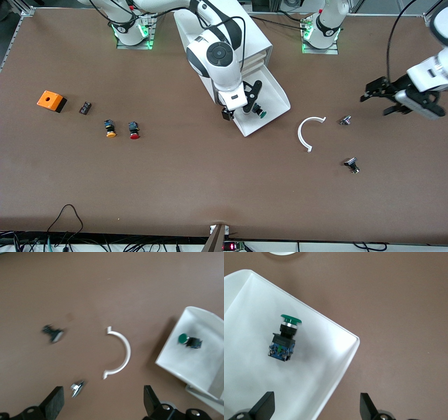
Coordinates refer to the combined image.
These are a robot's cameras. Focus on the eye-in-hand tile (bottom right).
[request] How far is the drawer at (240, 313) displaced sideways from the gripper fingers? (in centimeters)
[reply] 16.5 cm to the left
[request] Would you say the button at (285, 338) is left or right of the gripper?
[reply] left
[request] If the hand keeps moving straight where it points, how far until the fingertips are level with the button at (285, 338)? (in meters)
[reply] 0.101 m
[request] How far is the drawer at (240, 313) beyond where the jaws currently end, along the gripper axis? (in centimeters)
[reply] 14.4 cm
